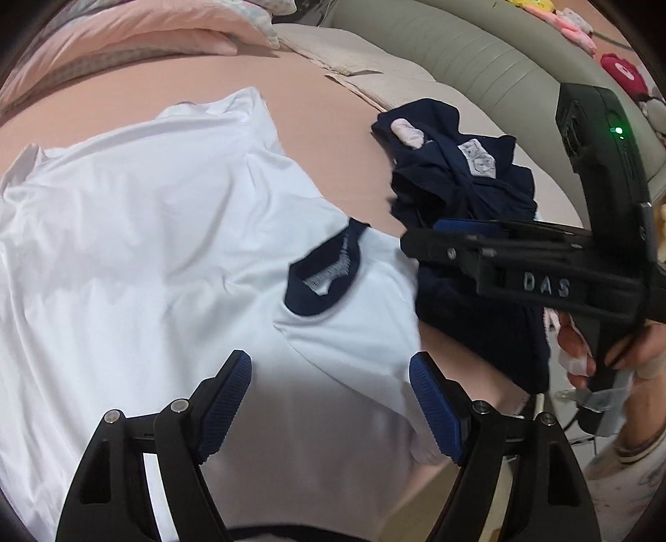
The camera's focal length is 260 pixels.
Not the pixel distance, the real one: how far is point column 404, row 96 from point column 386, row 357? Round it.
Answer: 0.55 m
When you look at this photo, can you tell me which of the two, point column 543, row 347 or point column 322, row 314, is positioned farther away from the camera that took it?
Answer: point column 543, row 347
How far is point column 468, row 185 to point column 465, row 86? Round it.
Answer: 0.64 m
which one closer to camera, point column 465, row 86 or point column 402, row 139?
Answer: point column 402, row 139
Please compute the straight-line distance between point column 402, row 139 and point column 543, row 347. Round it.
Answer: 0.31 m
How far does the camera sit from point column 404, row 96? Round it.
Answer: 0.42 m
